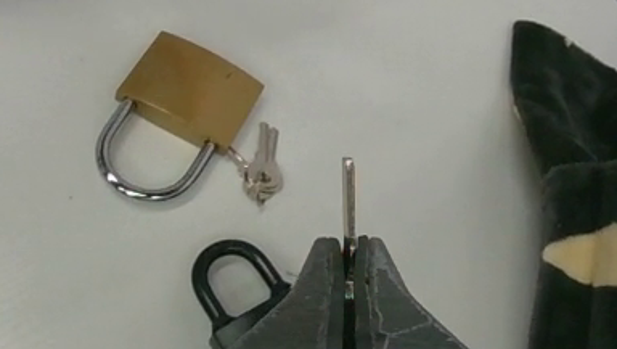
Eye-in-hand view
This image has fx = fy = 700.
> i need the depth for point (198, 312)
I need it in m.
Approx. 0.349 m
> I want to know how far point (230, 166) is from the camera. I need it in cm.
Approx. 39.2 cm
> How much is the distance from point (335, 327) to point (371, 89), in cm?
Approx. 36.4 cm
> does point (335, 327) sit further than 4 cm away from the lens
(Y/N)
Y
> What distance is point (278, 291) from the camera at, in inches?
Approx. 13.7 in
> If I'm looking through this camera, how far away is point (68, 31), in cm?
Approx. 40.1 cm
